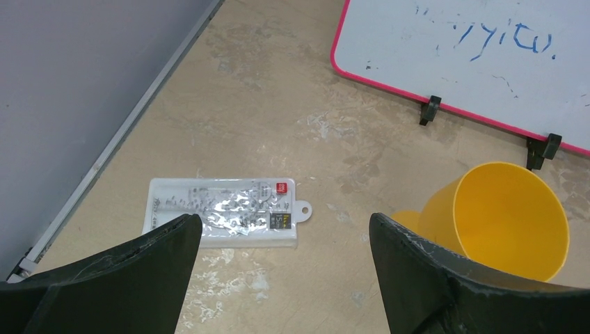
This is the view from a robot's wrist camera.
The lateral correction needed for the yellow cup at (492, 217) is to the right.
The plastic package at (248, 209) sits 21.3 centimeters from the gripper's fingertips.
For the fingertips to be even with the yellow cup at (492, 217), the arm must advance 6.1 centimeters.
